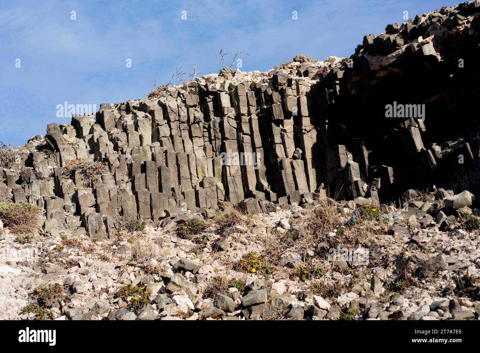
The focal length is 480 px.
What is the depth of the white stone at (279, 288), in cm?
1172.7
